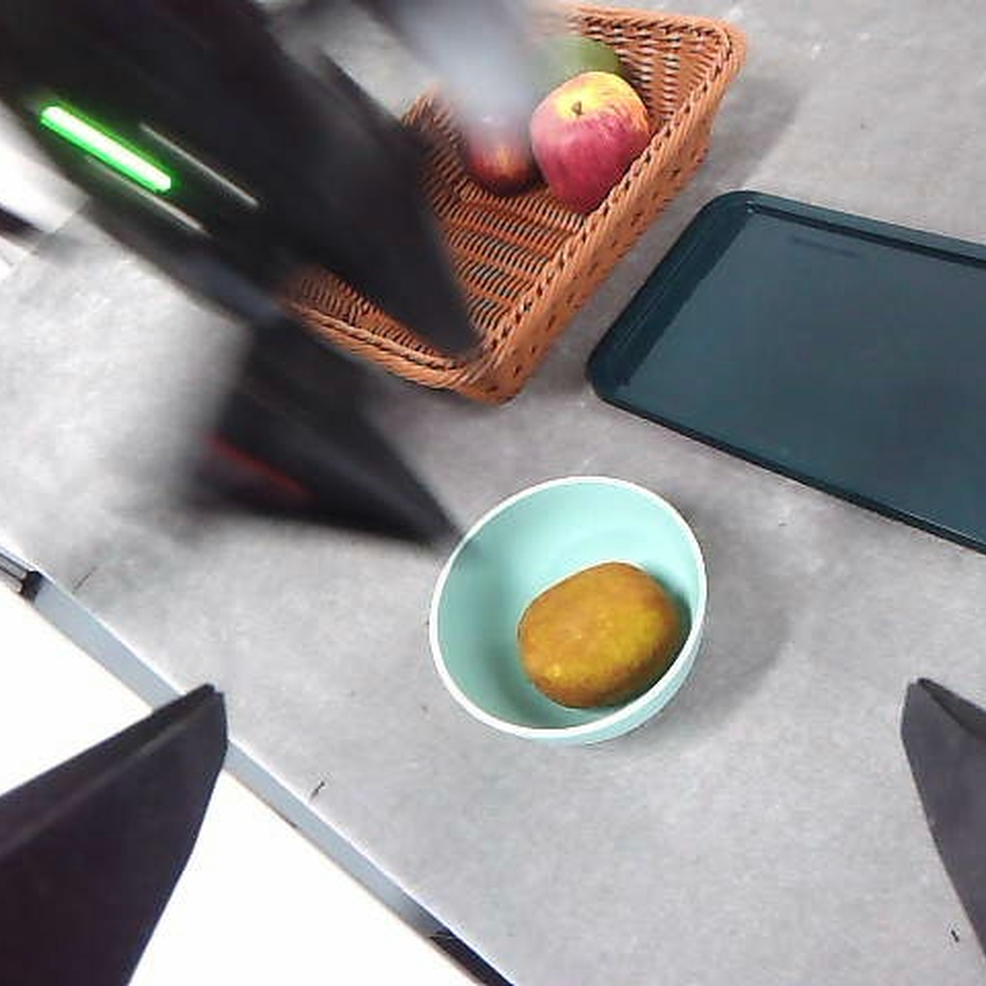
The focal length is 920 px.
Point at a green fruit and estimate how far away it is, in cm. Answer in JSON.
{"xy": [570, 56], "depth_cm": 57.7}
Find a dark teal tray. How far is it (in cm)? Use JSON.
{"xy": [974, 391], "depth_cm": 44.1}
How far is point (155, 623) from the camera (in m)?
0.515
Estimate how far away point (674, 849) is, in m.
0.373
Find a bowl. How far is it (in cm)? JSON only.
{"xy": [563, 524], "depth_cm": 43.4}
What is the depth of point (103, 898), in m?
0.096
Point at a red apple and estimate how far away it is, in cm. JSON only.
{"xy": [592, 124], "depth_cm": 52.2}
